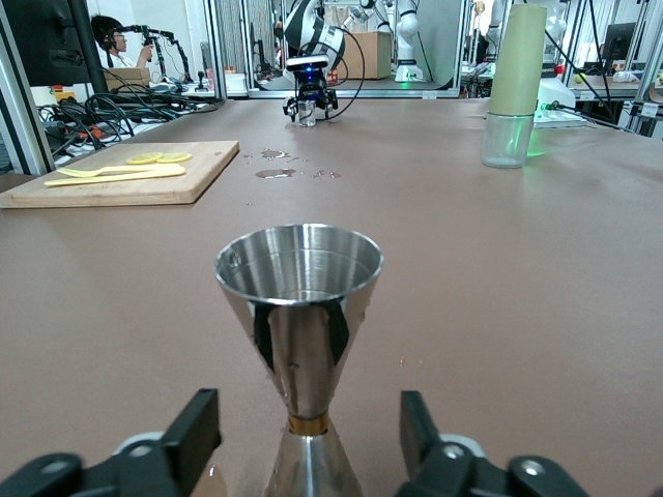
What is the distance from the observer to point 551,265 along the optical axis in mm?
349

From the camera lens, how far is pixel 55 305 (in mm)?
297

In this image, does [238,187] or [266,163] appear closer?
[238,187]

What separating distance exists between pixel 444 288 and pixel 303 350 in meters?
0.231

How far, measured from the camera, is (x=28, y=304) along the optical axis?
298mm

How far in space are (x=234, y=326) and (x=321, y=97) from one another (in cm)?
92.9

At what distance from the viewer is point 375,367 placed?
235 millimetres

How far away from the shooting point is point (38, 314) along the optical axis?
0.287 meters

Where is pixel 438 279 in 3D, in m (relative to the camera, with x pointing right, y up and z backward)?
(0.085, -0.022, -0.329)

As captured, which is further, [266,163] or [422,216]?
[266,163]

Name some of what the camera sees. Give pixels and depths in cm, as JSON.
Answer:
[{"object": "upright silver jigger", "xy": [298, 310], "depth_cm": 9.6}]

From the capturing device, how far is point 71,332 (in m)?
0.266

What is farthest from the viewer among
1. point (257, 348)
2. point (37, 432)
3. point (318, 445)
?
point (37, 432)

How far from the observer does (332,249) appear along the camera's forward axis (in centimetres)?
13.2

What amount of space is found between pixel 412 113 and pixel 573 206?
0.920 m

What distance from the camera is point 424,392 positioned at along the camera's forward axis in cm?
21.7

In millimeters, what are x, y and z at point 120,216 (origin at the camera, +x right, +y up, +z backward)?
(-251, 42, -467)

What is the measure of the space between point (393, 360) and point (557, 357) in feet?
0.329
